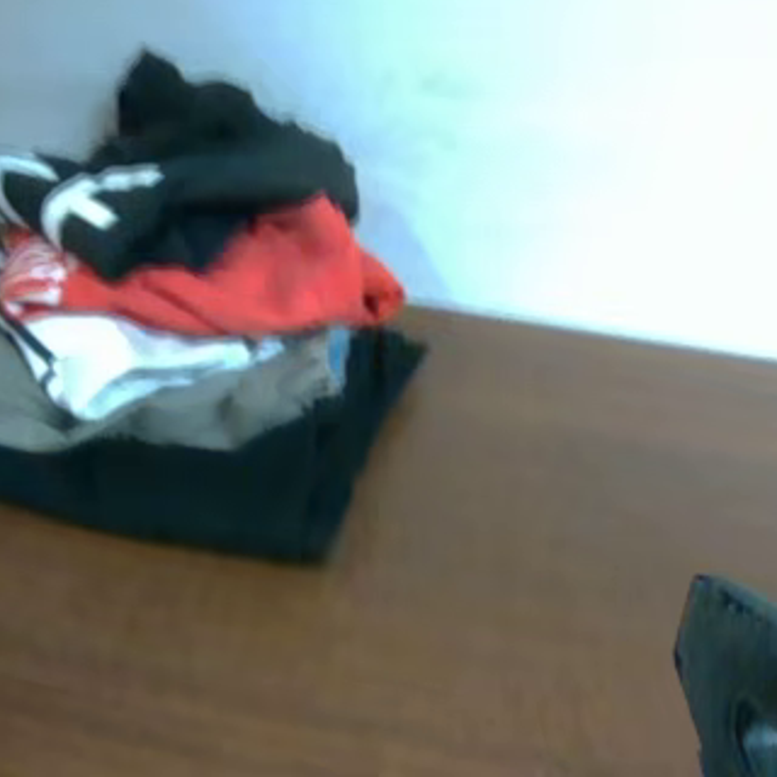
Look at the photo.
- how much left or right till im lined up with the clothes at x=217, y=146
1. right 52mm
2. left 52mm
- 2.
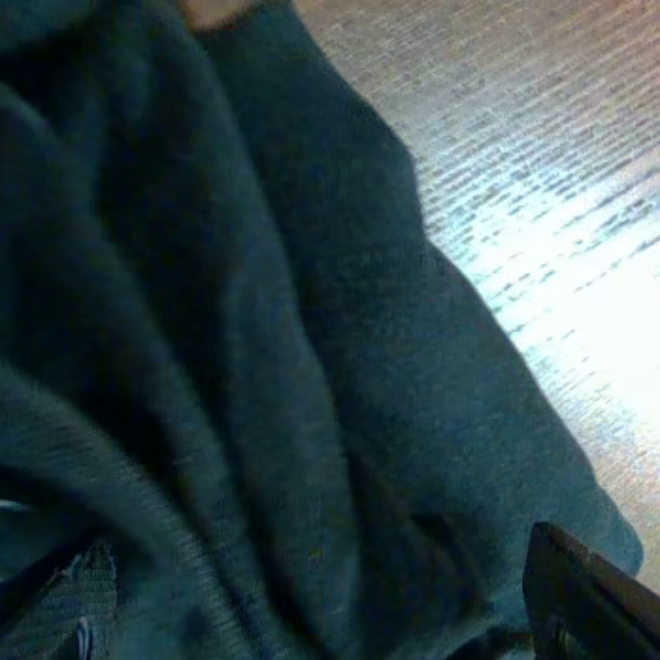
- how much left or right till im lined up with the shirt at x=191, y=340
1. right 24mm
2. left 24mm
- 2.
